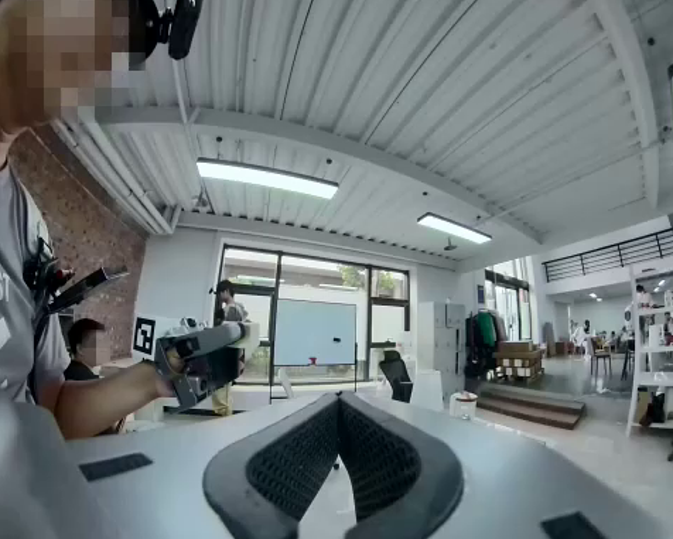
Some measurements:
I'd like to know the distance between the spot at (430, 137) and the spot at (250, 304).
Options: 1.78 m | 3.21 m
3.21 m
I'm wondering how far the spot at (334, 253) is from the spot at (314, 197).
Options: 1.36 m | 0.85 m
1.36 m
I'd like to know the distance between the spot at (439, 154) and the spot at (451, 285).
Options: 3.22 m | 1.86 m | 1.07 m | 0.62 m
3.22 m
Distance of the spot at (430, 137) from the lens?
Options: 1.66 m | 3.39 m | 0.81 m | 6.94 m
1.66 m
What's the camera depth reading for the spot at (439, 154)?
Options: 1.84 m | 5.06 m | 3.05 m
1.84 m
